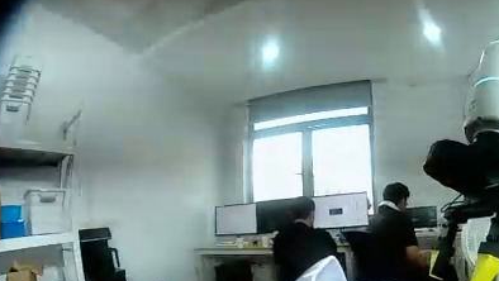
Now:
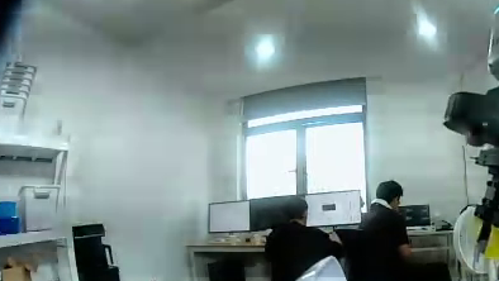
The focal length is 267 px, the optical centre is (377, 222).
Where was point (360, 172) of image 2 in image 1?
[366, 174]
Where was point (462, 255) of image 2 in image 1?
[470, 256]
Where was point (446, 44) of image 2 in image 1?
[451, 46]
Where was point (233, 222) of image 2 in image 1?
[240, 224]
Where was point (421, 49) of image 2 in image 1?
[426, 52]
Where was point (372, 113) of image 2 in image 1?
[378, 115]
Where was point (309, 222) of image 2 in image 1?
[316, 224]
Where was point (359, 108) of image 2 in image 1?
[364, 110]
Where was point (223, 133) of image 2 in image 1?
[229, 136]
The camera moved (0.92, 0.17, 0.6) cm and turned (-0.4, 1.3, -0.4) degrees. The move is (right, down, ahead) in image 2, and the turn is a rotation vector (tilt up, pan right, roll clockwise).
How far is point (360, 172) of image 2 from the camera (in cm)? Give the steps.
Same point in image 1: (366, 174)
Lens distortion: small
Without the rotation = (366, 174) rotated by (0.4, -1.3, 0.4) degrees = (360, 172)
Shift in x = 360 - 360 = 0 px, too small to triangulate
Depth: about 298.3 cm
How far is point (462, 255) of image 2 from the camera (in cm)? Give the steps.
Same point in image 1: (470, 256)
Lens distortion: small
Without the rotation = (470, 256) rotated by (0.4, -1.3, 0.4) degrees = (463, 254)
Shift in x = 463 - 462 = 1 px, too small to triangulate
Depth: about 117.3 cm
